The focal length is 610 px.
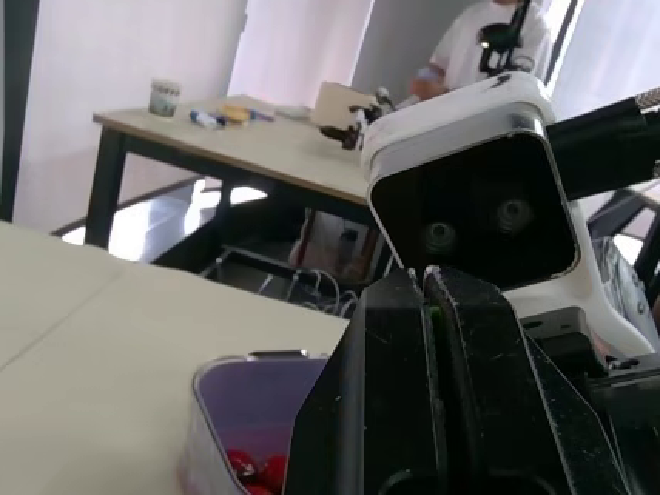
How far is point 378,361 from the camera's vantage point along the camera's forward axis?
0.221ft

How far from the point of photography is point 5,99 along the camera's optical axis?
115.5 cm

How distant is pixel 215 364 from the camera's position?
0.395 metres

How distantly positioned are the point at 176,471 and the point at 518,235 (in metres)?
0.336

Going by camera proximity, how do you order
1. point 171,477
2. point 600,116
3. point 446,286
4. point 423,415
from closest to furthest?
point 423,415
point 446,286
point 600,116
point 171,477

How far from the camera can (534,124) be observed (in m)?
0.130

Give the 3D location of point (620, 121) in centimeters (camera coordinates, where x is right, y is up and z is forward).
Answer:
(6.3, 2.8, 12.8)

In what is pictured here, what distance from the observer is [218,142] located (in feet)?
4.483

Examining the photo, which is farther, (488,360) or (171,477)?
(171,477)

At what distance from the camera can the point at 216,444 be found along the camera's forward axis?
324mm

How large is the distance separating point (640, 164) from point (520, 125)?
28mm

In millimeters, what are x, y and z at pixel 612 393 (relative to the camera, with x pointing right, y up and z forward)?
(65, -34, 136)

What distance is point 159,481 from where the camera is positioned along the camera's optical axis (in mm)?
392

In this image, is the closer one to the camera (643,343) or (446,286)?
(446,286)

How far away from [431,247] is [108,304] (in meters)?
0.512

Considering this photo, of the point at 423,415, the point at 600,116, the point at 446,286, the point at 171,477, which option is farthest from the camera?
the point at 171,477

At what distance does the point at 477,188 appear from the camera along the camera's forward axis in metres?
0.137

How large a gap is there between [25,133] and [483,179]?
129.1cm

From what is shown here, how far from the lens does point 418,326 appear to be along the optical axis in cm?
7.4

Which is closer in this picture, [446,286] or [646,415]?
[446,286]

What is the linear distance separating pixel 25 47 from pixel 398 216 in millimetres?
1218

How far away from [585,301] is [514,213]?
31 mm

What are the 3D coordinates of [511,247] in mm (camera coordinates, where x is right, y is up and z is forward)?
(43, 0, 140)
